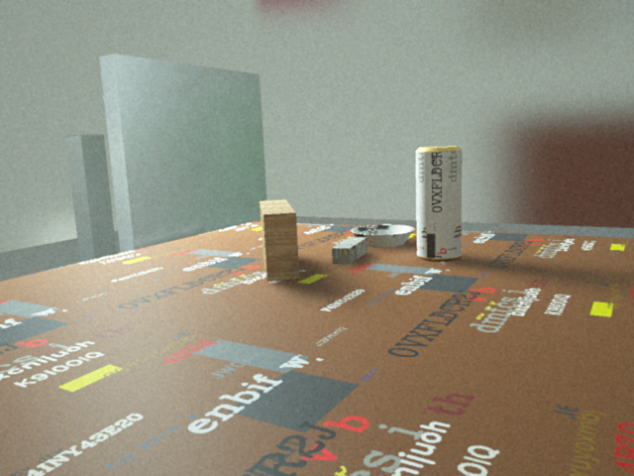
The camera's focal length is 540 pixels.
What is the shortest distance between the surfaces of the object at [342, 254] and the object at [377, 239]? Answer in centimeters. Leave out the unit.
2.2
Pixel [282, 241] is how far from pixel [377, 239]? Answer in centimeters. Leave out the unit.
19.7
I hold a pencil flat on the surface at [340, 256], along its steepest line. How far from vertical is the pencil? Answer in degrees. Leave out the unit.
0
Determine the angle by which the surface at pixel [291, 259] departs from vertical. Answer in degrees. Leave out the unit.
0
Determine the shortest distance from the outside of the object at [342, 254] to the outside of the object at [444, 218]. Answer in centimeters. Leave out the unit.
7.0
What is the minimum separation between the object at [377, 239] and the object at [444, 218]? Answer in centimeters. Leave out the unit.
5.5
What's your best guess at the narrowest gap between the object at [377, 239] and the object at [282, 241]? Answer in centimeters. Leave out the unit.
9.6
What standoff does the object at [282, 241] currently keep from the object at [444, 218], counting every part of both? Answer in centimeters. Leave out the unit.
15.1
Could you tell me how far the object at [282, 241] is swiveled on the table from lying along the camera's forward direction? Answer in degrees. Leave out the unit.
7
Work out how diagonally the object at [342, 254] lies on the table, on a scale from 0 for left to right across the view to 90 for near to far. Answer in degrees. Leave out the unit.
69
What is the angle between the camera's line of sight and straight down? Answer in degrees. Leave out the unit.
80
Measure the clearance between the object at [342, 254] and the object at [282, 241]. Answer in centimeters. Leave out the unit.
4.6
